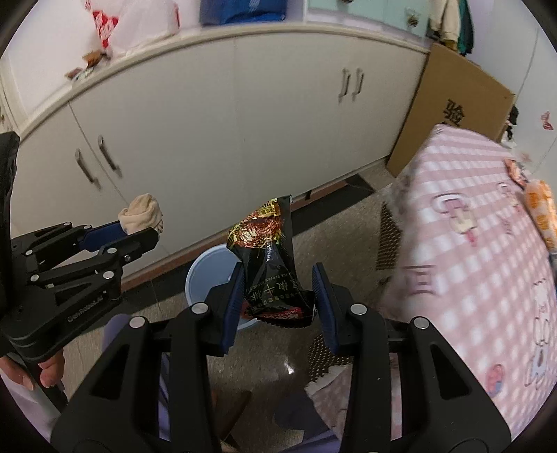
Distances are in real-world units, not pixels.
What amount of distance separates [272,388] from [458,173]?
2.577ft

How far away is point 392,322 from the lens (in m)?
0.071

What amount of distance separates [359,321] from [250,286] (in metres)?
0.063

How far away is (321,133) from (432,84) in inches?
25.07

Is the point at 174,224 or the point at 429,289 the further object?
the point at 174,224

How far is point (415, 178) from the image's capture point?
15.8 centimetres

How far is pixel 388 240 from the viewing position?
453mm

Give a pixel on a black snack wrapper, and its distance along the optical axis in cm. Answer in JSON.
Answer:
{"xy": [269, 264], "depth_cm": 11.4}

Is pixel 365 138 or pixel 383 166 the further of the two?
pixel 383 166

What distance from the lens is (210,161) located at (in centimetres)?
56.5

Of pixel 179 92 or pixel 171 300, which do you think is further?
pixel 171 300

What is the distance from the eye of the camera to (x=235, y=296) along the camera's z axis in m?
0.090

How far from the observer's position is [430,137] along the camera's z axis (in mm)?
205

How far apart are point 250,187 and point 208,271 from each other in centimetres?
31.8

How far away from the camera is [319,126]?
684 mm

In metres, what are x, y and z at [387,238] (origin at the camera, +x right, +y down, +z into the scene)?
(0.253, 0.056, 0.457)

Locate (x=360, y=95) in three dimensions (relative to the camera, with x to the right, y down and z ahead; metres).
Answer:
(0.293, -0.433, 0.655)

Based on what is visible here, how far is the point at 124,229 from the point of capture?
0.140 meters
